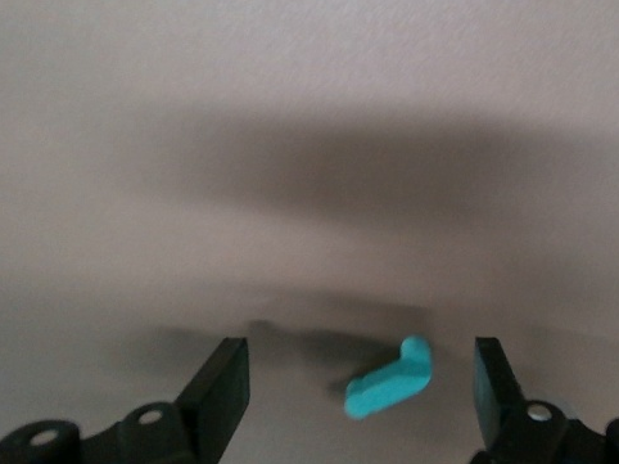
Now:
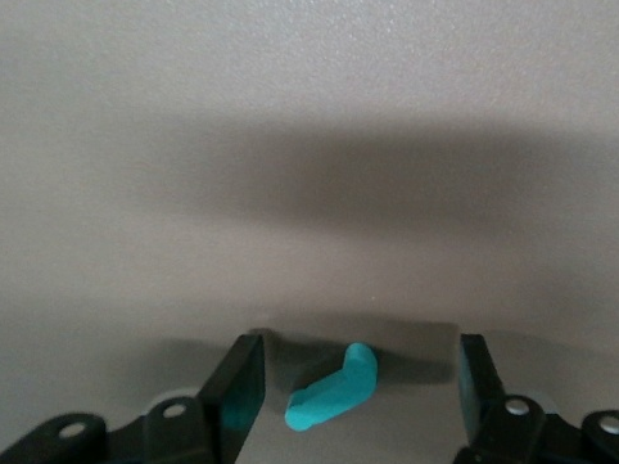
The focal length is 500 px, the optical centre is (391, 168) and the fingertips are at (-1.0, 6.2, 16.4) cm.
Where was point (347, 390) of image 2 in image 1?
[403, 380]
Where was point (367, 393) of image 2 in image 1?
[422, 384]
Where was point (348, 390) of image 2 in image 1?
[404, 380]
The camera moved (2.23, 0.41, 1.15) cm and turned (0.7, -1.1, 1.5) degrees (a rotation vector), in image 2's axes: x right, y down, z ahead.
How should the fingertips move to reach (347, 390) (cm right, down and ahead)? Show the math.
Same point in image 1: (403, 380)
Lens distortion: small
Without the rotation = (403, 380) rotated by (-0.7, 1.1, -1.5) degrees = (418, 387)
Shift in x = 418 − 347 = 71 px
Pixels from centre = 418 − 391 = 27 px
Depth = (focal length × move right − pixels from centre × move ahead) ÷ shift = (500 × 2.23 − 27 × 1.15) ÷ 71 = (1115 − 31.05) ÷ 71 = 1083.95 ÷ 71 = 15.3 cm
Right of the camera = (x − centre x) × depth ÷ focal length = (347 − 391) × 15.3 ÷ 500 = -1.3 cm
Down from the camera = (y − centre y) × depth ÷ focal length = (390 − 168) × 15.3 ÷ 500 = 6.8 cm
Offset = (right, down, depth) − fingertips = (-1.3, 6.8, 15.3) − (-1.0, 6.2, 16.4) = (-0.3, 0.6, -1.1) cm
If I closed now, would that point be between the fingertips? yes
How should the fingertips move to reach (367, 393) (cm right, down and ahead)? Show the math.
Same point in image 1: (422, 384)
Lens distortion: small
Without the rotation = (422, 384) rotated by (-0.7, 1.1, -1.5) degrees = (438, 391)
Shift in x = 438 − 367 = 71 px
Pixels from centre = 438 − 391 = 47 px
Depth = (focal length × move right − pixels from centre × move ahead) ÷ shift = (500 × 2.23 − 47 × 1.15) ÷ 71 = (1115 − 54.05) ÷ 71 = 1060.95 ÷ 71 = 14.9 cm
Right of the camera = (x − centre x) × depth ÷ focal length = (367 − 391) × 14.9 ÷ 500 = -0.7 cm
Down from the camera = (y − centre y) × depth ÷ focal length = (393 − 168) × 14.9 ÷ 500 = 6.7 cm
Offset = (right, down, depth) − fingertips = (-0.7, 6.7, 14.9) − (-1.0, 6.2, 16.4) = (0.3, 0.5, -1.5) cm
If I closed now, would that point be between the fingertips? yes
